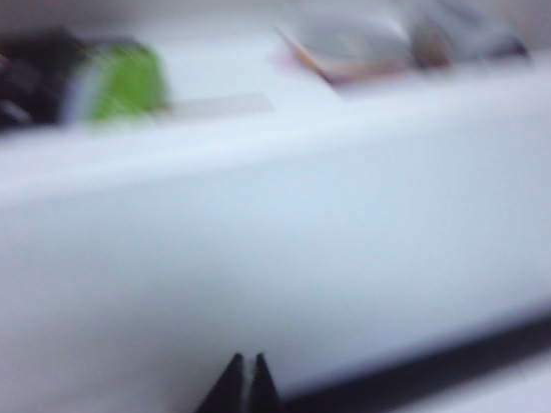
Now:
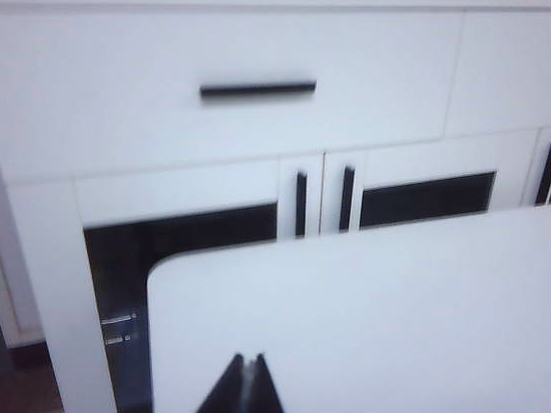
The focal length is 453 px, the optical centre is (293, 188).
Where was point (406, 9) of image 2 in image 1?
out of view
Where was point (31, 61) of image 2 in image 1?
out of view
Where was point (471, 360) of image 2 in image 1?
out of view
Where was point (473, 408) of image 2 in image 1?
out of view
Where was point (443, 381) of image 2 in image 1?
out of view
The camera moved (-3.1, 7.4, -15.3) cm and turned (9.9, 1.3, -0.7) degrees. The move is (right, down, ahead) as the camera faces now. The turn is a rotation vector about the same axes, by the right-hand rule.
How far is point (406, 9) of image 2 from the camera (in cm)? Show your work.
Same point in image 1: out of view, so can't triangulate
Depth ≈ 60.1 cm
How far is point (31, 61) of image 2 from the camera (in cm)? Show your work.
Same point in image 1: out of view, so can't triangulate
Depth ≈ 47.9 cm
